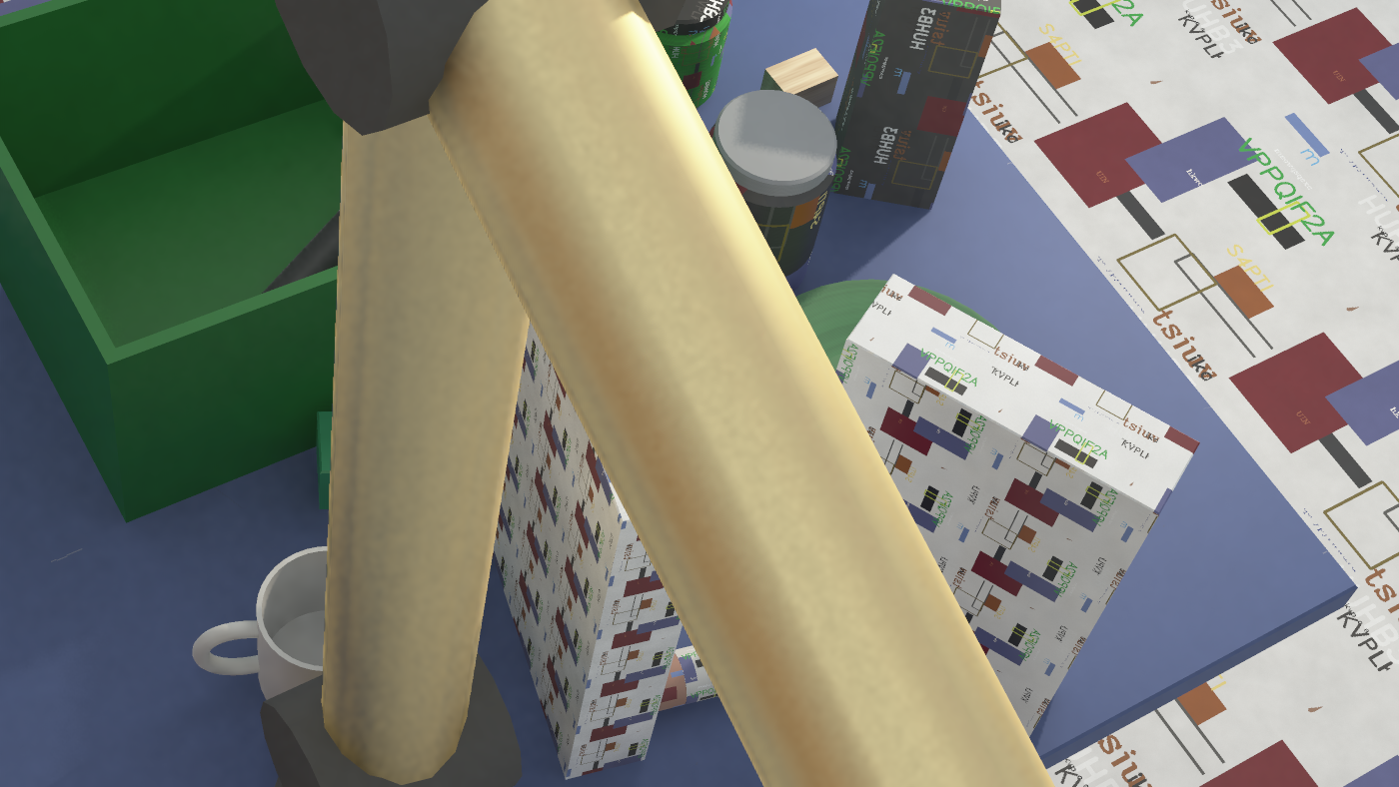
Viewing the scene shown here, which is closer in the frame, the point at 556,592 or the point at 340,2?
the point at 340,2

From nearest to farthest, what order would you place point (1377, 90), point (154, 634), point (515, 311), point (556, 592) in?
point (515, 311) < point (556, 592) < point (154, 634) < point (1377, 90)

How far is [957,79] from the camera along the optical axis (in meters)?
1.541

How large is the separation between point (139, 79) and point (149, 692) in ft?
1.324

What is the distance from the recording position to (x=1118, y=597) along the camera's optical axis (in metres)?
1.496

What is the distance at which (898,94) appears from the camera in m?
1.558

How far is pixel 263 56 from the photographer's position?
1558 mm

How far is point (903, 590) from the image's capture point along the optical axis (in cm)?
66.2

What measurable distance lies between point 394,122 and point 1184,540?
3.034ft

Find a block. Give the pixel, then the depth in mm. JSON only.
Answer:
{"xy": [803, 78], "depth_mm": 1666}

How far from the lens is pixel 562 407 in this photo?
120.1 cm

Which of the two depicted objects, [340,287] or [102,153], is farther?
[102,153]

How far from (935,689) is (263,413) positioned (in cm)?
83.0

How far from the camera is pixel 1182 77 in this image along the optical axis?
2.681m

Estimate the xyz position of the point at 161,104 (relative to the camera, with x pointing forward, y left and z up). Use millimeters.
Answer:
(1541, 352, 189)

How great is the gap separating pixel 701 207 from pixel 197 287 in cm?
90.0

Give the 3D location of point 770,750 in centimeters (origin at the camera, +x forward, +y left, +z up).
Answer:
(66.4, -2.0, -10.1)

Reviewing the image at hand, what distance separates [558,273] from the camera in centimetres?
68.6
